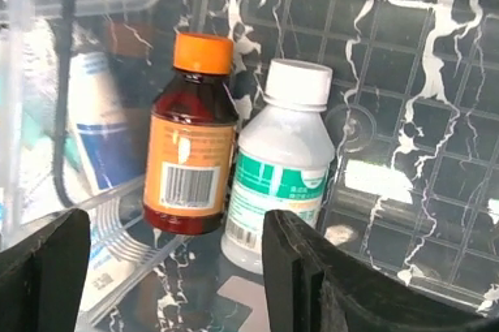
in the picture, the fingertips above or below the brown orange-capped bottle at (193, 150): below
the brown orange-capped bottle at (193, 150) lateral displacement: right 0.5 centimeters
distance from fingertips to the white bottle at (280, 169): 9.1 centimeters
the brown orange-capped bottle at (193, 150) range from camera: 24.7 centimeters
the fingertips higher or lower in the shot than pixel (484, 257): higher
